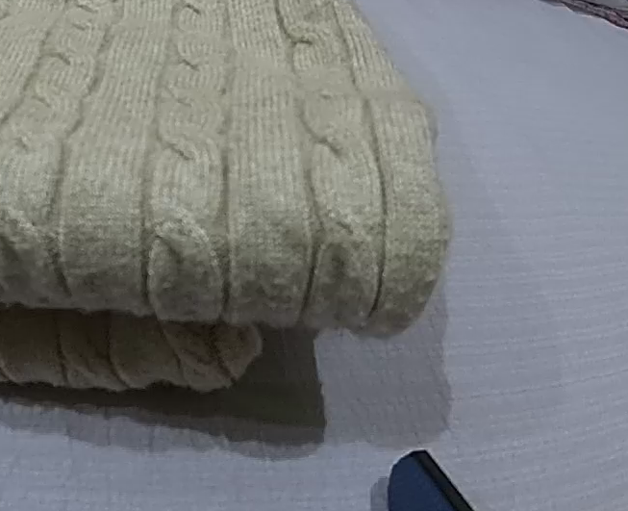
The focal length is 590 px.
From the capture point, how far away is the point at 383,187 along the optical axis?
0.102m

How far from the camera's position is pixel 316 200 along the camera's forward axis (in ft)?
0.317

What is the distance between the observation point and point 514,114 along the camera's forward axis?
249mm

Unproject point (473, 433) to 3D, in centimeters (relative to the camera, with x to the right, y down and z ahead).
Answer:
(4.4, 4.5, 14.7)

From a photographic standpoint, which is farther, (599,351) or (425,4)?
(425,4)

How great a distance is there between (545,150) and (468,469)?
0.493ft

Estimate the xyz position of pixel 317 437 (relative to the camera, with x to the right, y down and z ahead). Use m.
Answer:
(0.002, 0.042, 0.135)

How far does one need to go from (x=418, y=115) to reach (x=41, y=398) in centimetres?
10.3

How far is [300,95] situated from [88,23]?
5.1 cm

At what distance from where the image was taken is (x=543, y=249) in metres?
0.198

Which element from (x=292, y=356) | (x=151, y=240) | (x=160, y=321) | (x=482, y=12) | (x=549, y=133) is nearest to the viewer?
(x=151, y=240)

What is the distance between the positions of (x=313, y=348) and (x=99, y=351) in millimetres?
57

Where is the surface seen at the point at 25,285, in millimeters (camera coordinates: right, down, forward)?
(-49, 5, 92)

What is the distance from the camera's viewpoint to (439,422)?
0.479 feet

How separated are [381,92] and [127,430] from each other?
9.1cm

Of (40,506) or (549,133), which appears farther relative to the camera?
(549,133)

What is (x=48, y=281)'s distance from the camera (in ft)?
0.300

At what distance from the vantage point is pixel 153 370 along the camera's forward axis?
0.113m

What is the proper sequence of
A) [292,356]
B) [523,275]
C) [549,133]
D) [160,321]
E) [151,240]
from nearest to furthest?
1. [151,240]
2. [160,321]
3. [292,356]
4. [523,275]
5. [549,133]

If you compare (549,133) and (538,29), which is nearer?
(549,133)

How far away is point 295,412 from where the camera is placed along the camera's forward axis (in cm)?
13.7

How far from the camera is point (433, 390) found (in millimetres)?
152

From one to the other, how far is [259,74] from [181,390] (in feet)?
0.240
